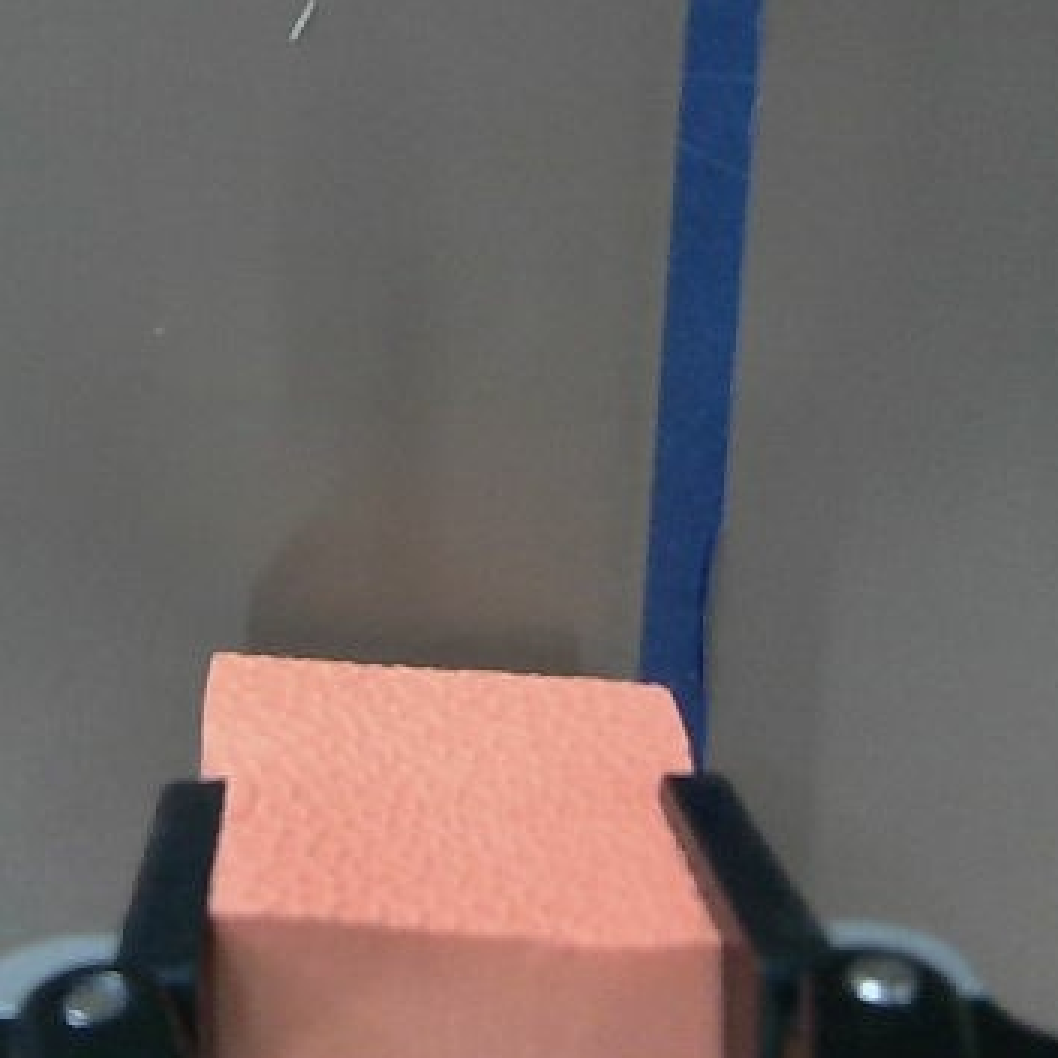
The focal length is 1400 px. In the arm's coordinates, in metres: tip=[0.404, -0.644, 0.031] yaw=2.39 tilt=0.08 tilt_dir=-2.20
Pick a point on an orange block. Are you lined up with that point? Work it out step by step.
Orange block: at (458, 891)
Spot straight below the gripper: (442, 854)
Error right in the image: about 0.000 m
Error up in the image: about 0.008 m, ignoring height (the point only appears below the landing spot because of the viewpoint)
Image right, in the arm's axes = (cos(yaw), sin(yaw)) = (cos(2.39), sin(2.39)) = (-0.731, 0.683)
Image up, in the arm's axes = (-sin(yaw), cos(yaw)) = (-0.683, -0.731)
Move = error right * image right + error up * image up = 0.000 * (-0.731, 0.683) + 0.008 * (-0.683, -0.731) = (-0.005, -0.006) m
Target = tip + move = (0.404, -0.644) + (-0.005, -0.006) = (0.399, -0.650) m
Distance to move = sqrt((-0.005)^2 + (-0.006)^2) = 0.008 m
Lined up (within 0.02 m)? 0.008 < 0.02, so yes
